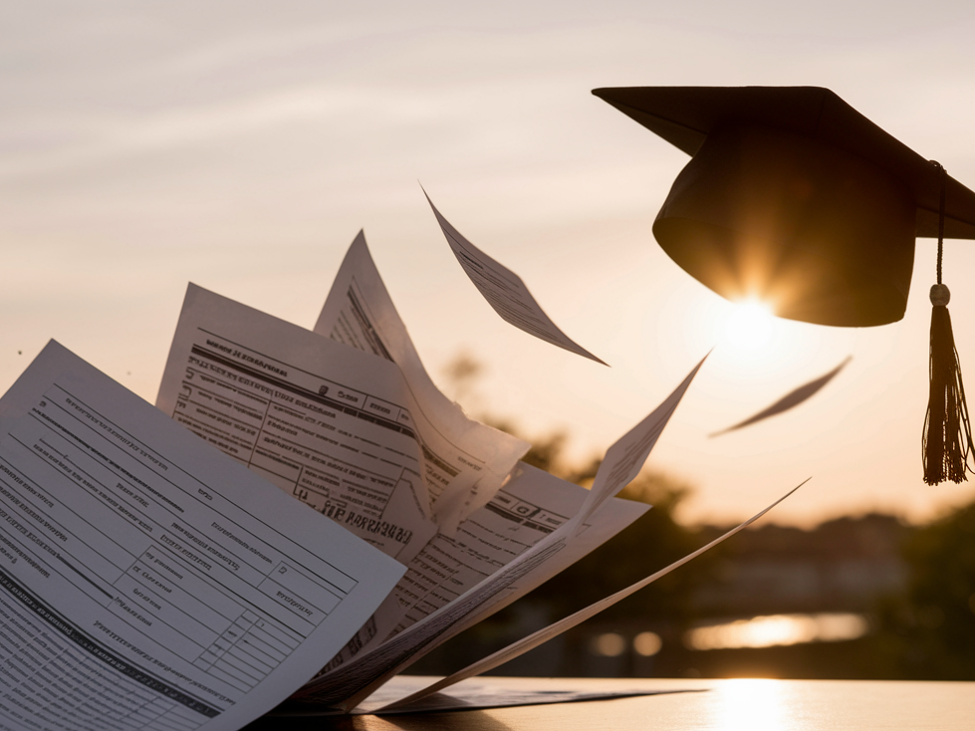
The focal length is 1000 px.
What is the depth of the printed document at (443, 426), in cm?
62.5
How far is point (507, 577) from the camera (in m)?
0.513
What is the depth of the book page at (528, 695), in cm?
72.3
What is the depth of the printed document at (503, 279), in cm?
54.4
